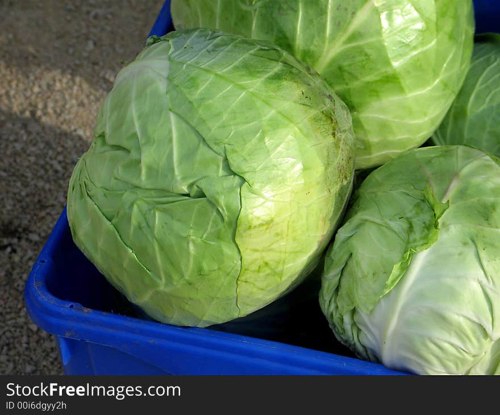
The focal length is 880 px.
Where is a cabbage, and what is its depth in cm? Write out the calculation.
Pixel: (212, 177)
Opposite edges: (135, 302), (285, 52)
Size in the image = sqrt((285 - 135)**2 + (302 - 52)**2) = 292 px
Actual size ~ 19.5 cm
Depth = focal length * actual size / size in the image = 880 * 19.5 / 292 = 58.8 cm
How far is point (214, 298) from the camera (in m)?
0.597
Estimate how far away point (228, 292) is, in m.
0.593
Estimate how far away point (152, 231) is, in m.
0.578
